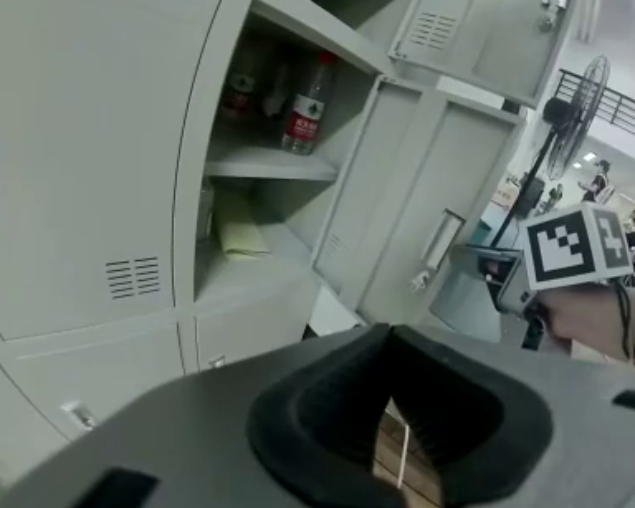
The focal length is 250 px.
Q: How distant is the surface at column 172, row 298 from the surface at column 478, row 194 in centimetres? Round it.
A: 47
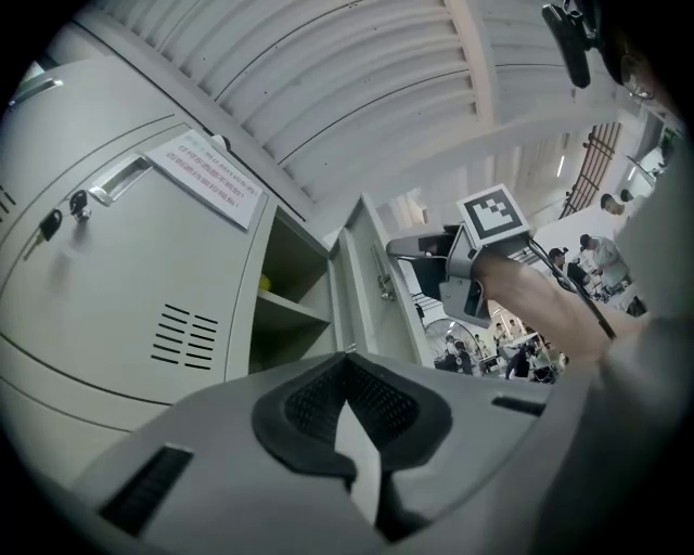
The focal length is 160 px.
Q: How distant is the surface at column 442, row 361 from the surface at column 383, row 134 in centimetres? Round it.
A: 195
